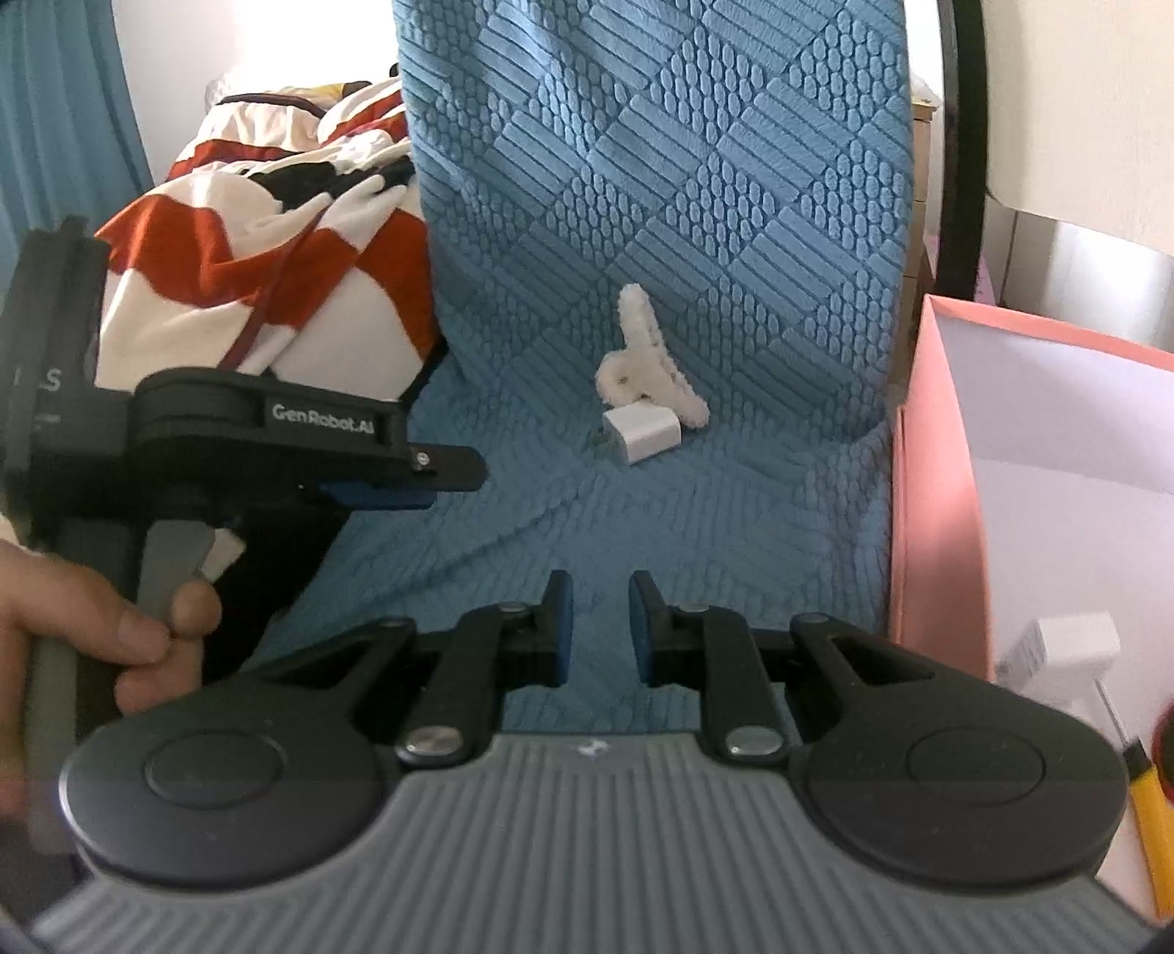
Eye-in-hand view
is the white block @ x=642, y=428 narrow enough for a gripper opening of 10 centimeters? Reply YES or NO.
YES
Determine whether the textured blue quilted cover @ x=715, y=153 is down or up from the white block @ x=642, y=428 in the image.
Up
